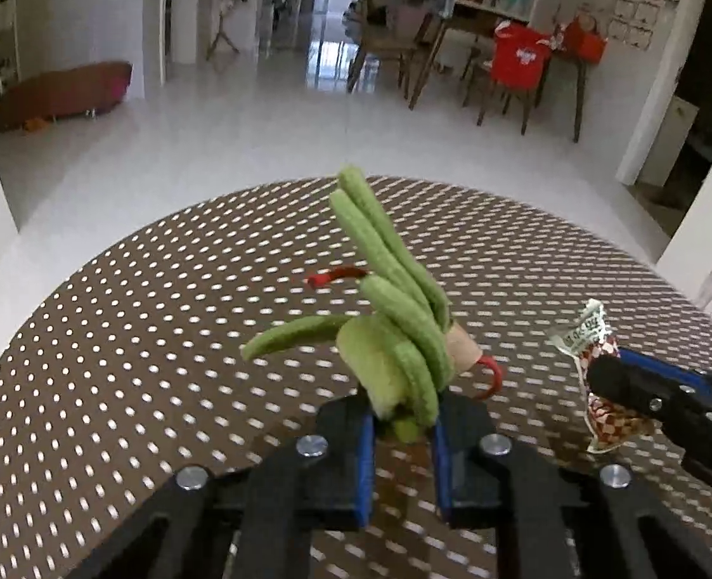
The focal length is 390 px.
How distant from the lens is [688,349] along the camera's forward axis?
0.773 feet

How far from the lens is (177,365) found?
0.631ft

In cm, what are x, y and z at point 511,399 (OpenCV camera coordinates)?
(8.4, 6.1, 19.6)

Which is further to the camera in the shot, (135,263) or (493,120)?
(493,120)

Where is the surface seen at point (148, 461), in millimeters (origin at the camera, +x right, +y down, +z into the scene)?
(-99, 81, 153)

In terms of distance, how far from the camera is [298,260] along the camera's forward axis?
0.842 ft

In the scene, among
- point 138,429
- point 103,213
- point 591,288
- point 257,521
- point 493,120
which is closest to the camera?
point 257,521

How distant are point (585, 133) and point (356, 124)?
2.04m

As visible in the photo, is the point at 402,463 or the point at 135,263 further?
the point at 135,263

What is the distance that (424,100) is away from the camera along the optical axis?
2.99 metres

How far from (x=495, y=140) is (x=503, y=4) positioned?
8.316 ft

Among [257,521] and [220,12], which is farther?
[220,12]

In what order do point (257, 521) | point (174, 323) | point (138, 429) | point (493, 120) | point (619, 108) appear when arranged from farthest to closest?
point (493, 120) → point (619, 108) → point (174, 323) → point (138, 429) → point (257, 521)

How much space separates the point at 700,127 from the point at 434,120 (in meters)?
2.31

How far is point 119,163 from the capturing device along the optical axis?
181.1cm

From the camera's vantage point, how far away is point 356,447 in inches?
3.40

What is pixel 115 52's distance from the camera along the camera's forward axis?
229.2 cm

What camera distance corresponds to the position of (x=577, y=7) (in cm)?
257.5

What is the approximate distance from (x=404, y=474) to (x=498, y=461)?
0.10 metres

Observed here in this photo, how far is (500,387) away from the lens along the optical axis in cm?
19.8

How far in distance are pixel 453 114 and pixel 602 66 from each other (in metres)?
1.43

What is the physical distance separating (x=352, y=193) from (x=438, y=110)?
312.9 centimetres

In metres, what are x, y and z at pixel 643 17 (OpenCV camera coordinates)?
(2.114, -2.073, 1.815)
